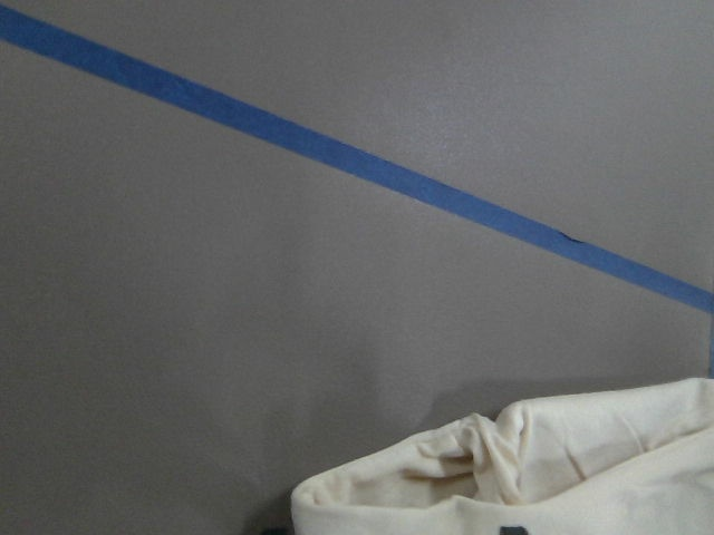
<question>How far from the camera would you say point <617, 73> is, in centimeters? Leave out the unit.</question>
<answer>23.7</answer>
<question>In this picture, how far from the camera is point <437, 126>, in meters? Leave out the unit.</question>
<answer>0.195</answer>
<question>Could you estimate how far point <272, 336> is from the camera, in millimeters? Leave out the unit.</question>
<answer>162</answer>
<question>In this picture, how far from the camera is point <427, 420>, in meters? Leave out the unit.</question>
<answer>0.177</answer>
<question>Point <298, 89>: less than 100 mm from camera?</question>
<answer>no</answer>
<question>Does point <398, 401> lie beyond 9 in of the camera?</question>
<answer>no</answer>
